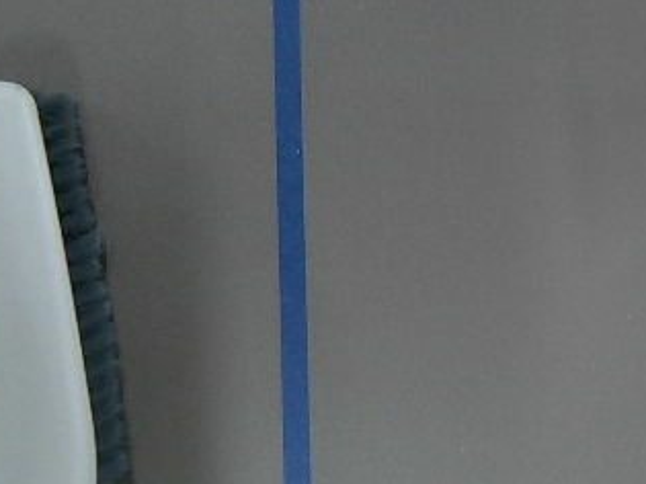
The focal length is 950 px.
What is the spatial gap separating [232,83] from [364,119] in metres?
0.051

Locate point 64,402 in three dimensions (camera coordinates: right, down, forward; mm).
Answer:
(-81, 51, 314)

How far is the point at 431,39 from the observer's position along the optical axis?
1.163 ft

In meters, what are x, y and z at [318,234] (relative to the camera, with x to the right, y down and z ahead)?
(-0.001, -0.003, 0.359)

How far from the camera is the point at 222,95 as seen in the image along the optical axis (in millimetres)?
361

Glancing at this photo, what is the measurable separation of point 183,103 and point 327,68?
0.181 feet

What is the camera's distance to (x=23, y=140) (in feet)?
1.040

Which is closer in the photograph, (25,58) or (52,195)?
(52,195)

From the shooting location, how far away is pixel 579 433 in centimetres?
35.3

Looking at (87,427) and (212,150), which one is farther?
(212,150)

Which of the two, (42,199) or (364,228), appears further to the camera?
(364,228)

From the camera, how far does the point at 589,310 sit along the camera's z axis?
352 mm

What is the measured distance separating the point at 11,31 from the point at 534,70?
0.641 feet

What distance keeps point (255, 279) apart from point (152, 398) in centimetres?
5.8

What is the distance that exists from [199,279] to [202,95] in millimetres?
69

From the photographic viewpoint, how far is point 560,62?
35.1 centimetres

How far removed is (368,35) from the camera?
356mm

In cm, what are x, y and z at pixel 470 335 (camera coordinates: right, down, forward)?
(5.6, 3.5, 35.5)

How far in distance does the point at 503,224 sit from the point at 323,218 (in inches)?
2.68

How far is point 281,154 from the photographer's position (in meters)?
0.359

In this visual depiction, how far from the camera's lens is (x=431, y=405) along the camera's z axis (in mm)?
356
